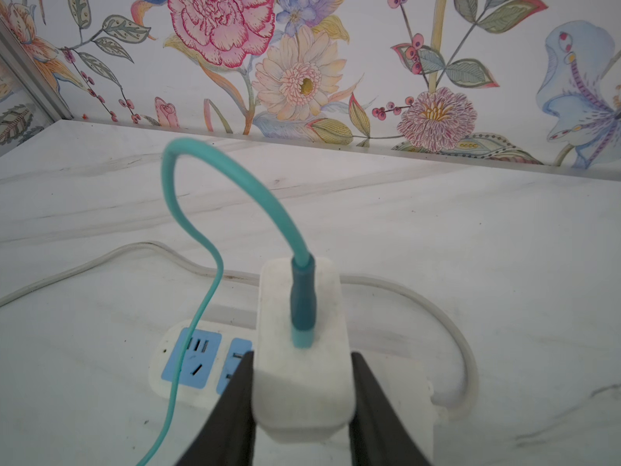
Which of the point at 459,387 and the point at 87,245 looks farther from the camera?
the point at 87,245

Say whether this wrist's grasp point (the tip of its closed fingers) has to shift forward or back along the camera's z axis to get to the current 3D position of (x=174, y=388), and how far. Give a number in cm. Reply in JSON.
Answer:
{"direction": "forward", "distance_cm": 7.9}

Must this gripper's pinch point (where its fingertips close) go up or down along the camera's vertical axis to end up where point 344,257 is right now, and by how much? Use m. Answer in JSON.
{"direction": "up", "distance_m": 0.025}

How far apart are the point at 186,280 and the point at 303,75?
0.284 metres

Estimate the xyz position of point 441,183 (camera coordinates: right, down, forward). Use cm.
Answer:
(15.6, -5.6, 31.6)

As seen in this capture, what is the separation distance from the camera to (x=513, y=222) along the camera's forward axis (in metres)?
0.275

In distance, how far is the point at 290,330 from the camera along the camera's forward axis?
3.33 inches

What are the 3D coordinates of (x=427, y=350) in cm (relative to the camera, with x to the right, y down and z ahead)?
(8.9, 8.4, 20.7)

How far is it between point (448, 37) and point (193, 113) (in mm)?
388

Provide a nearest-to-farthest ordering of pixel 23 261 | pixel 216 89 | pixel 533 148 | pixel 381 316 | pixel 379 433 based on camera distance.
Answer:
pixel 379 433 < pixel 381 316 < pixel 23 261 < pixel 533 148 < pixel 216 89

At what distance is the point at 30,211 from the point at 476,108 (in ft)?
1.938

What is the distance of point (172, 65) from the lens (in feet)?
1.269

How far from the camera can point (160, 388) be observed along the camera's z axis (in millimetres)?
191

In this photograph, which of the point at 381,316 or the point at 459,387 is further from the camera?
the point at 381,316

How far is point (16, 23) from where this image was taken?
16.11 inches

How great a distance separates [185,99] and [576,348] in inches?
21.52

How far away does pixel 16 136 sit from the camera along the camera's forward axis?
1.553 feet

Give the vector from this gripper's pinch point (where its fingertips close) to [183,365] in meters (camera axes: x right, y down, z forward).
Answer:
(-0.086, 0.038, 0.084)

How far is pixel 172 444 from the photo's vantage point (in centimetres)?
18.1

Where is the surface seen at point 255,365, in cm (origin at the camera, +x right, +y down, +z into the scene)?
(-1.7, 3.7, 7.9)

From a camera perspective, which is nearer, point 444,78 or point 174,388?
point 174,388

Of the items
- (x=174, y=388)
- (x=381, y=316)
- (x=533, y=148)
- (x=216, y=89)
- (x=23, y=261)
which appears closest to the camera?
(x=174, y=388)

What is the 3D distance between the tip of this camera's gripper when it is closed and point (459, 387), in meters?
0.153

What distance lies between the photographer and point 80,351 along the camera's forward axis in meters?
0.221

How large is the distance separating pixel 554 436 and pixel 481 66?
1.044 ft

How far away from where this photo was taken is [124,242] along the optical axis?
0.292 meters

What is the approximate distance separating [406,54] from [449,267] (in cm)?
23.1
